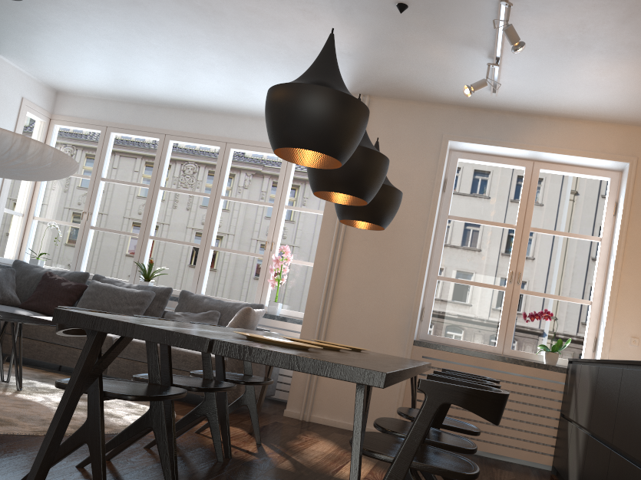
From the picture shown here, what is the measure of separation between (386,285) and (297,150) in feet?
9.48

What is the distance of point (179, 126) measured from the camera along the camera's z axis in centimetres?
727

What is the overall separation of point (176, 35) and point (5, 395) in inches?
115

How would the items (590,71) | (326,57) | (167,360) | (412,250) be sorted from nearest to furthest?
(326,57)
(167,360)
(590,71)
(412,250)

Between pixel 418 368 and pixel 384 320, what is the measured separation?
229 cm

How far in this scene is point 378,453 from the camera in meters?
2.17

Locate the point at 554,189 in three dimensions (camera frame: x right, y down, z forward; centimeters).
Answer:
(1901, -408, 5478)

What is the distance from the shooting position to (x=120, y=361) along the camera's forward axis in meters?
5.33

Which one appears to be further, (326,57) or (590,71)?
(590,71)

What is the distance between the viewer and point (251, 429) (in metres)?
4.42

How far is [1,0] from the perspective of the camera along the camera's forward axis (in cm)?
538

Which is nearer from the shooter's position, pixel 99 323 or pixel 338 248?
pixel 99 323

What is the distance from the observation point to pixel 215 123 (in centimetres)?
719

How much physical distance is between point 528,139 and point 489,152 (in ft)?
1.20

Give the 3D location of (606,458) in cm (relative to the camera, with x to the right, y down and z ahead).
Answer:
(144, 110, 333)

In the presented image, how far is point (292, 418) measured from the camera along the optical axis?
18.1 ft

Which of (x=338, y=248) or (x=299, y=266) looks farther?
(x=299, y=266)

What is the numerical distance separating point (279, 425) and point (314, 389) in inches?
22.5

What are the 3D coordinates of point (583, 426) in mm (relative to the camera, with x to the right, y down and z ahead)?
(1612, 1144, 4061)

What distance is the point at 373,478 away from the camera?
146 inches

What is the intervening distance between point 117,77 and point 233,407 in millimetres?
3932

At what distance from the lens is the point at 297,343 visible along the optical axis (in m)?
2.77

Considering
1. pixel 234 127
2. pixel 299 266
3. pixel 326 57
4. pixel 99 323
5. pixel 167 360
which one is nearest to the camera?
pixel 99 323
